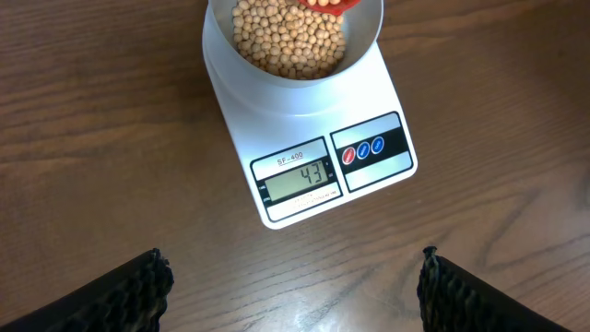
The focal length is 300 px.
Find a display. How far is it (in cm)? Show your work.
Pixel: (306, 176)
Endpoints: (268, 191), (324, 169)
Apparent size = sqrt((324 - 268)^2 + (191 - 169)^2) = 60 px
Real size: about 5.1 cm
Depth = focal length * real size / apparent size = 300 * 5.1 / 60 = 25.5 cm
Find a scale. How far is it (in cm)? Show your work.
Pixel: (320, 135)
Endpoints: (227, 123), (386, 66)
Apparent size = sqrt((386 - 227)^2 + (123 - 66)^2) = 169 px
Real size: about 15.1 cm
Depth = focal length * real size / apparent size = 300 * 15.1 / 169 = 26.8 cm
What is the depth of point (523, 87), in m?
0.321
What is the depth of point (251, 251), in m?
0.262
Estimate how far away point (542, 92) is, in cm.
32.4
